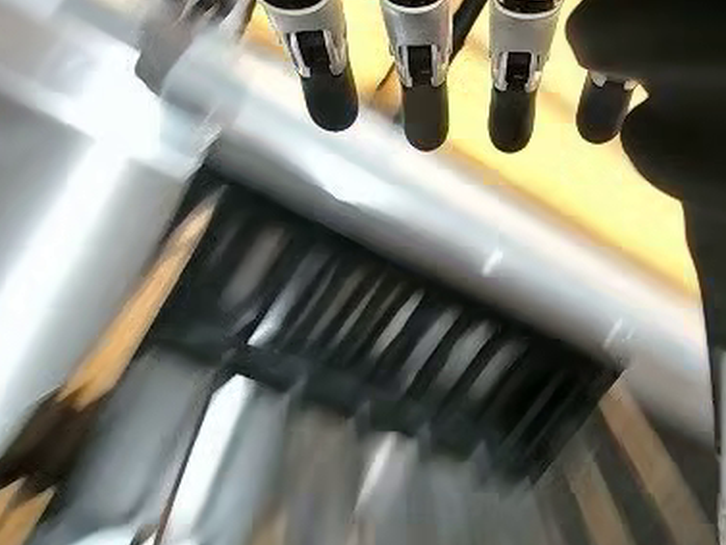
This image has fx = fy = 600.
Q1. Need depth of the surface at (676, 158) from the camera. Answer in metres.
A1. Around 0.062 m.

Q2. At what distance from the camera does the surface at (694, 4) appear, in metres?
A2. Around 0.051 m.

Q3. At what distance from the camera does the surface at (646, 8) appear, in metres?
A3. Around 0.055 m.

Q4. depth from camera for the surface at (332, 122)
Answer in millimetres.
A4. Around 185 mm.

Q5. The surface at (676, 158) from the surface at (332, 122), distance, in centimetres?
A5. Around 13.5 cm.

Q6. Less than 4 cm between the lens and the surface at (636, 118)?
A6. No.

